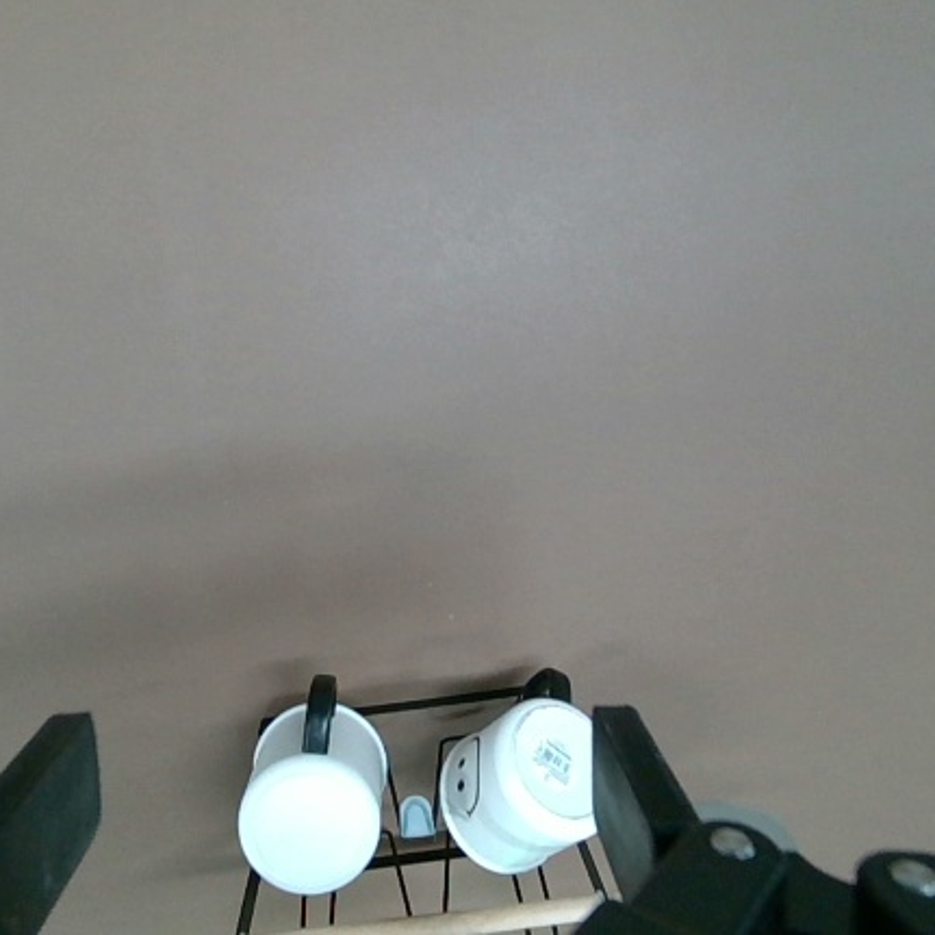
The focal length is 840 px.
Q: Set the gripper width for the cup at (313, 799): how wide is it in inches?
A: 3 inches.
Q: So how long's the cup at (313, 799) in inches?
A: 5 inches.
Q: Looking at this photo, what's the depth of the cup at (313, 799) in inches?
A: 20 inches.
